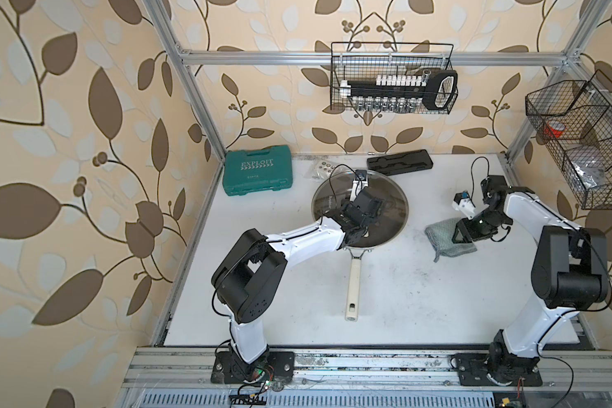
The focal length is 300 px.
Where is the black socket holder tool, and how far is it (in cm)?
(434, 90), 85.1 cm
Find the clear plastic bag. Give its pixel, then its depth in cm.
(591, 172), 73.7 cm
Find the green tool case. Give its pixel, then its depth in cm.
(270, 167), 112.5 cm
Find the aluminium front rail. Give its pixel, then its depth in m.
(152, 368), 0.765 m
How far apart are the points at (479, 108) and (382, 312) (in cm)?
78.4
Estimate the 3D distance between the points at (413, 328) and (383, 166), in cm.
58.3
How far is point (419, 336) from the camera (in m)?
0.812
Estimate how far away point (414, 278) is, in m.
0.908
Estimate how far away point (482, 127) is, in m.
1.169
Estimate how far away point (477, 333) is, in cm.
81.8
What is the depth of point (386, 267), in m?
0.928
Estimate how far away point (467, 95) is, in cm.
105.4
